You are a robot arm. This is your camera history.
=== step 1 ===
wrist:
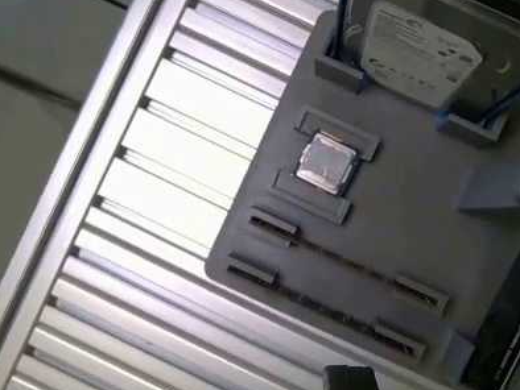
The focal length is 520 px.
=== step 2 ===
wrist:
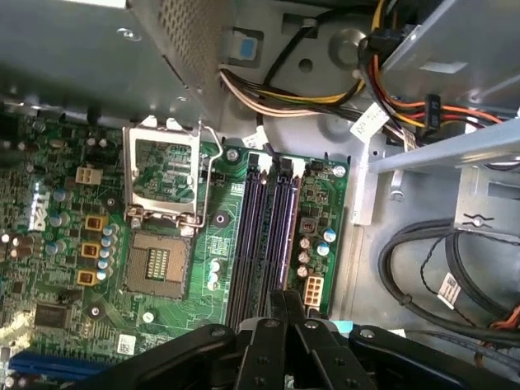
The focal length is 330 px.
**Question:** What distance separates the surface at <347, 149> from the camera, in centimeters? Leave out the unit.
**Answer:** 22.8

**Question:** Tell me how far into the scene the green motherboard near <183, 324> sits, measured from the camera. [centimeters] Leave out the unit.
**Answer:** 21.9

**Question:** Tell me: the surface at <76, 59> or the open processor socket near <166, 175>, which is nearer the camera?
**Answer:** surface at <76, 59>

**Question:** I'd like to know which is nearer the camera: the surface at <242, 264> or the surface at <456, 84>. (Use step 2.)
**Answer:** surface at <456, 84>

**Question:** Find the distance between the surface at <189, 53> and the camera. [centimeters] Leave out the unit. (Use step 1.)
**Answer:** 38.3

